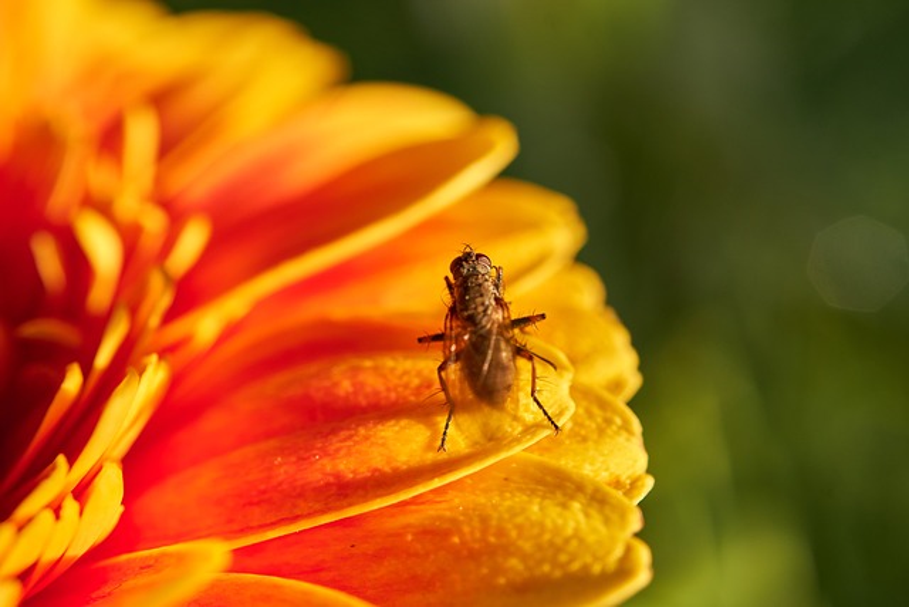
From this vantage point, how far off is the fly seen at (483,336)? Approximately 0.078m.
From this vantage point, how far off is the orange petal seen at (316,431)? Approximately 0.075m.
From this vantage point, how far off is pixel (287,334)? Approximately 0.082m.
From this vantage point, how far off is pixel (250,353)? Approximately 0.082m.
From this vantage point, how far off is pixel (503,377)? Approximately 0.076m.
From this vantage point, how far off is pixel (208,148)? Approximately 0.095m.
